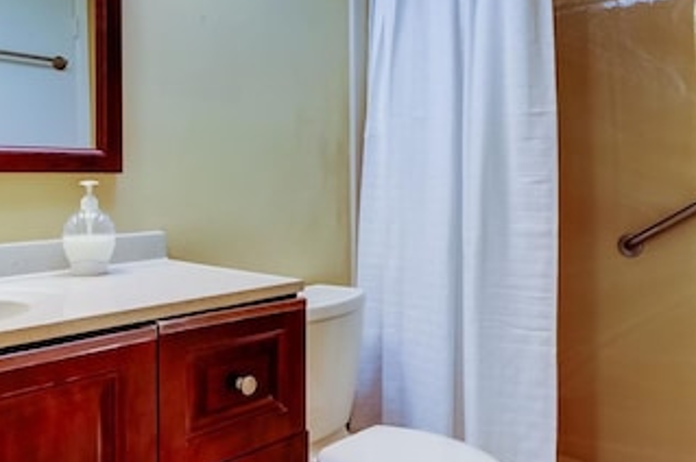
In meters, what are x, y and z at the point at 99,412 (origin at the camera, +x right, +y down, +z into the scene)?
(-0.32, 0.23, 0.81)

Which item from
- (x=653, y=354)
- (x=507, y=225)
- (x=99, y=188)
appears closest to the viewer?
(x=99, y=188)

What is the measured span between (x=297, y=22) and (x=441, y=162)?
0.59 meters

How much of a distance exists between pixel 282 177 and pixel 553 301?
79 centimetres

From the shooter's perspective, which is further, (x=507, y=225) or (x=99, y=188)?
(x=507, y=225)

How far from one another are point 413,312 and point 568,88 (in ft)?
3.70

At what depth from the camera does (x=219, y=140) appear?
60.2 inches

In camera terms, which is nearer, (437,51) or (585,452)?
(437,51)

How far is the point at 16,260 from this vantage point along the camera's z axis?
1.16 metres

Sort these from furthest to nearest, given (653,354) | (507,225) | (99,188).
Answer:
1. (653,354)
2. (507,225)
3. (99,188)

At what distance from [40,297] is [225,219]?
62cm

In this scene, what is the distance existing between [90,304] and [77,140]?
0.50 meters

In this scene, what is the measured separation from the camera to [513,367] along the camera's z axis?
1.65 meters

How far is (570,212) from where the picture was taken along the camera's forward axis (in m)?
2.35

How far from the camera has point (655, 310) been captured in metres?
2.20

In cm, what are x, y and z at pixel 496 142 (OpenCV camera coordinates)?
(40, -25, 166)

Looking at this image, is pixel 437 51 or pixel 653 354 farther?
pixel 653 354

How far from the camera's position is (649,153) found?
216 cm

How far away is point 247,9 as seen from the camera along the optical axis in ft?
5.18

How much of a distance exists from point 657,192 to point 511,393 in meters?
0.99

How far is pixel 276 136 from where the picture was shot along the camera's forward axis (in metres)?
1.68

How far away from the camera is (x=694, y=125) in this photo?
2064mm

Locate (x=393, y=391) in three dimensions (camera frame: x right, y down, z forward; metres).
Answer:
(0.13, 0.47, 1.88)
